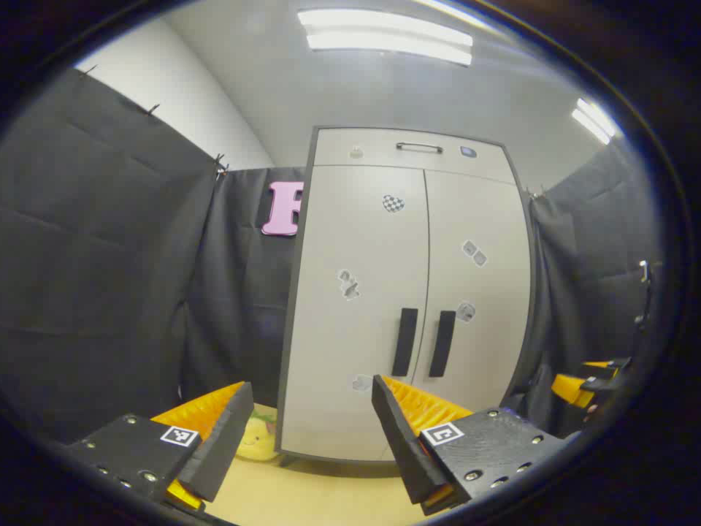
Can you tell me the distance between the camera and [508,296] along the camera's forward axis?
16.29 inches

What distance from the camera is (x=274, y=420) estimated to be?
1.732 ft

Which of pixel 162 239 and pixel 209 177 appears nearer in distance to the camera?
pixel 162 239

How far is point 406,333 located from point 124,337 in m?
0.926

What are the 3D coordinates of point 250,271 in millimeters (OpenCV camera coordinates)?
(-437, 42, 960)

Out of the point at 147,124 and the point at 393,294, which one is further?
the point at 147,124

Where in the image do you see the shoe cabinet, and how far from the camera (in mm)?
[407, 292], 438 mm

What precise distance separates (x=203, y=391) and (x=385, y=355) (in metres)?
1.012

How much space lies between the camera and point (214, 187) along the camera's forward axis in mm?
1036

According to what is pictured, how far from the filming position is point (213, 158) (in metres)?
1.101

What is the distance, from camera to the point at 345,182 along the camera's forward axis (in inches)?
19.44

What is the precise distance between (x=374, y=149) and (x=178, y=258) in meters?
0.922

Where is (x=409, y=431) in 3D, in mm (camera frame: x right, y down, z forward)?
(31, 84, 77)

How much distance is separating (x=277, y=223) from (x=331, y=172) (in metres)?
0.607

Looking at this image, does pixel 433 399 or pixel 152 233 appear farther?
pixel 152 233

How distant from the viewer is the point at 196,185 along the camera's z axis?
93.2 cm

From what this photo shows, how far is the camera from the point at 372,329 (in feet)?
1.408

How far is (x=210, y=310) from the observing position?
0.891m
